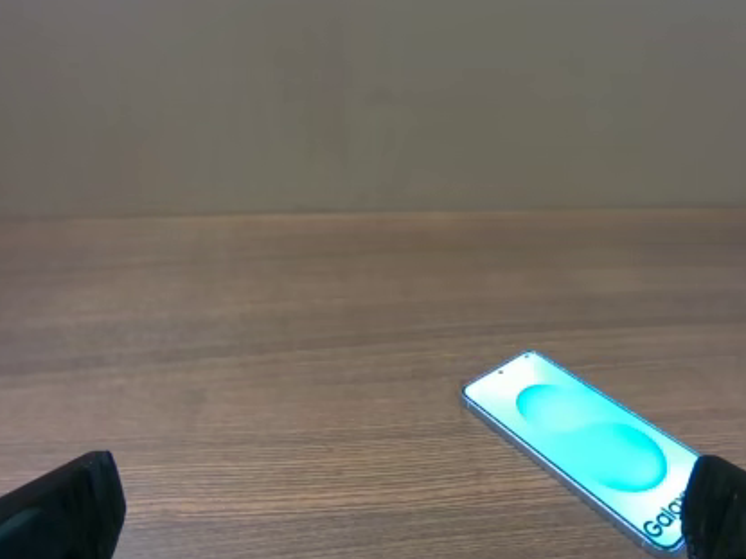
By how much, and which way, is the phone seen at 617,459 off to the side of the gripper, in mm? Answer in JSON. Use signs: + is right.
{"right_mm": 113}
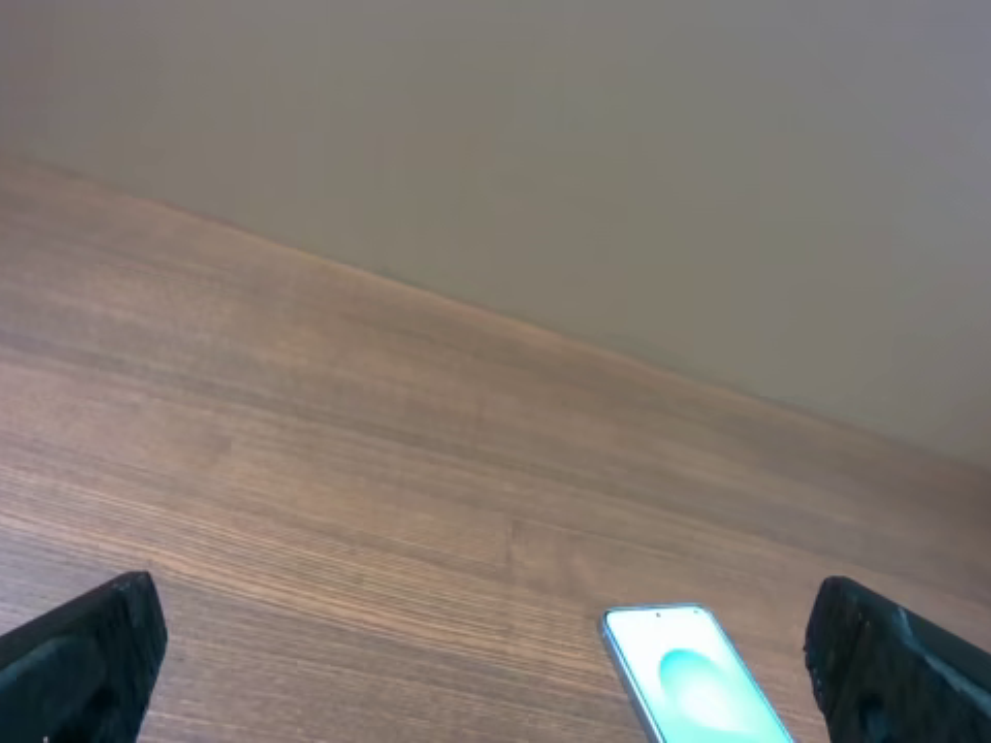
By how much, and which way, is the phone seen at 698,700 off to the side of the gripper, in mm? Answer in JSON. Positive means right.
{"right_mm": 96}
